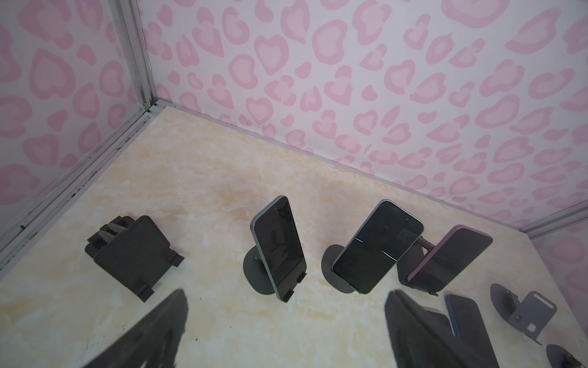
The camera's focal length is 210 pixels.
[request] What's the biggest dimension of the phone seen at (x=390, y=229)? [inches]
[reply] 5.7 inches
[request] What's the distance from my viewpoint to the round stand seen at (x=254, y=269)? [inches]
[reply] 14.2 inches
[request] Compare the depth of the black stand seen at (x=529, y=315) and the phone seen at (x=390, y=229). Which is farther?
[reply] the black stand
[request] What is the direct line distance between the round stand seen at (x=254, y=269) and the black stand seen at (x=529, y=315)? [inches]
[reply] 22.3 inches
